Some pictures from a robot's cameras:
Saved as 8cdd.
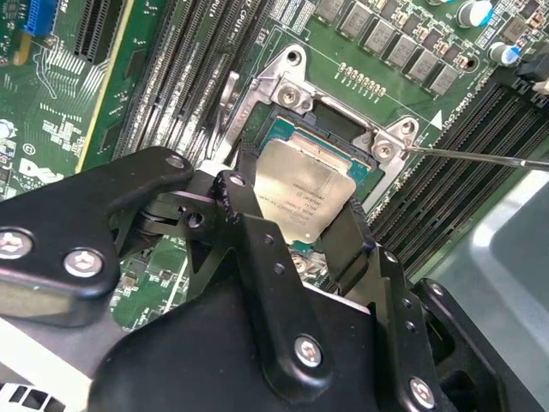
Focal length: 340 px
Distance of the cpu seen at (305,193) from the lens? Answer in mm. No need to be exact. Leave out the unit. 147
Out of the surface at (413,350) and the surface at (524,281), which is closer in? surface at (413,350)
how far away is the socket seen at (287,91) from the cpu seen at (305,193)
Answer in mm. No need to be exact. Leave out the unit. 43
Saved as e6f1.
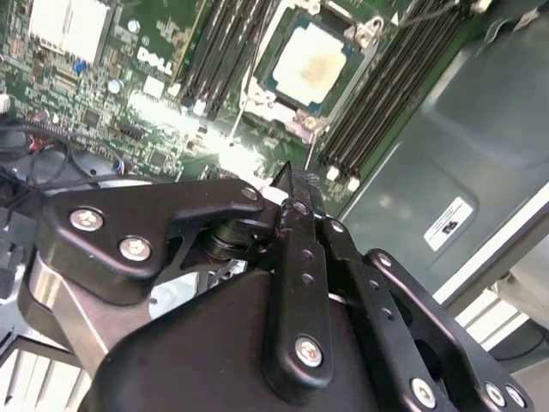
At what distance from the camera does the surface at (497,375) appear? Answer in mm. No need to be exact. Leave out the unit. 89
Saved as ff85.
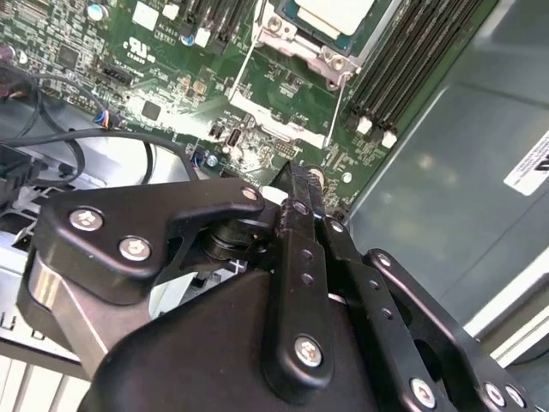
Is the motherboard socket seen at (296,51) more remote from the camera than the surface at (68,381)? no
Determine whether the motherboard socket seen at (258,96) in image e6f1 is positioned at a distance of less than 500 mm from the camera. yes
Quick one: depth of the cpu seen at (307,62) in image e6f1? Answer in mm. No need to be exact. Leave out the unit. 244
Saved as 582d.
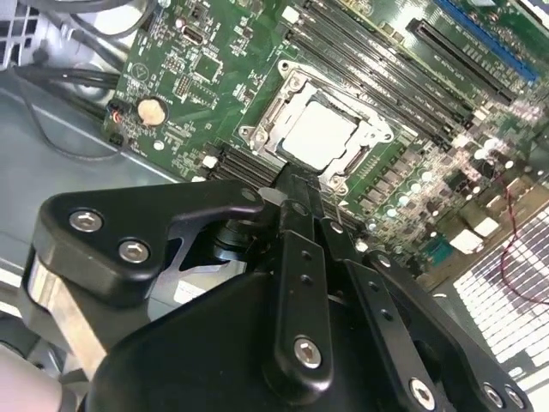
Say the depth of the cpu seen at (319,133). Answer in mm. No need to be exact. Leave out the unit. 255
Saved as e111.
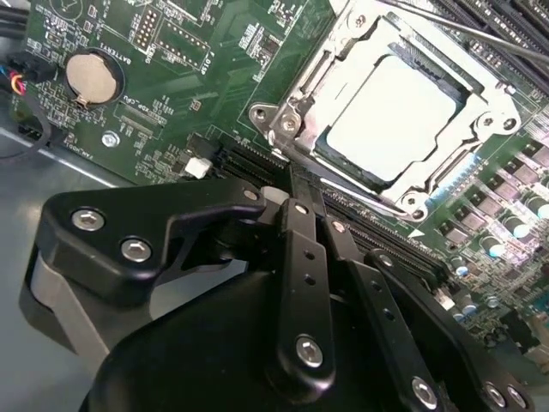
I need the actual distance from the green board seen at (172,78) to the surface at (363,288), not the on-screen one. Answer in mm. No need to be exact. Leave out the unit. 114
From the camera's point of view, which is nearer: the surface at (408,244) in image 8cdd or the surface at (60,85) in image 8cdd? surface at (60,85) in image 8cdd
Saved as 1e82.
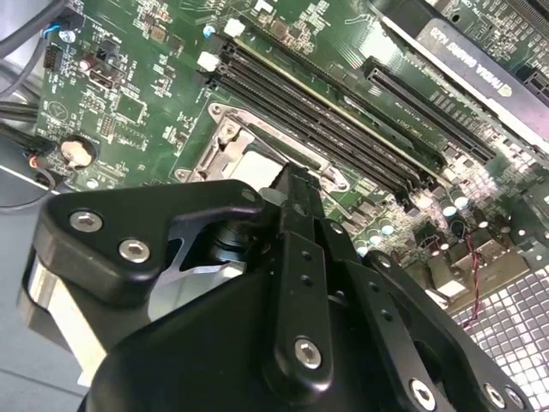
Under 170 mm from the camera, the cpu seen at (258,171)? no
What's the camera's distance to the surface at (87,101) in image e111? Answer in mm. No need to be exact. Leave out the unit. 143
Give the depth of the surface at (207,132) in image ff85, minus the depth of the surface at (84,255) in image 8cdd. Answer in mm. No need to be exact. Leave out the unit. 179
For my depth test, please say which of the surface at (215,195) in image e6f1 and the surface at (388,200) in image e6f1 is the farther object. surface at (388,200) in image e6f1
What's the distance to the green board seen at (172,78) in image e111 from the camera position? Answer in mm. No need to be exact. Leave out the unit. 144
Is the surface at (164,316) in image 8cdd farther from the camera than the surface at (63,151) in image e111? no
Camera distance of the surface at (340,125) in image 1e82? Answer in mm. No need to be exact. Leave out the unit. 201
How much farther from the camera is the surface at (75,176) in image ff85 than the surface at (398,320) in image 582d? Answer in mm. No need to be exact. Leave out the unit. 155
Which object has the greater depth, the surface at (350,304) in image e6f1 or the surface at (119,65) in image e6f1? surface at (119,65) in image e6f1
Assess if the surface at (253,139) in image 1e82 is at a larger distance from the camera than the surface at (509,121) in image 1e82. yes
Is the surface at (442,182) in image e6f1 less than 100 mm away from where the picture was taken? no
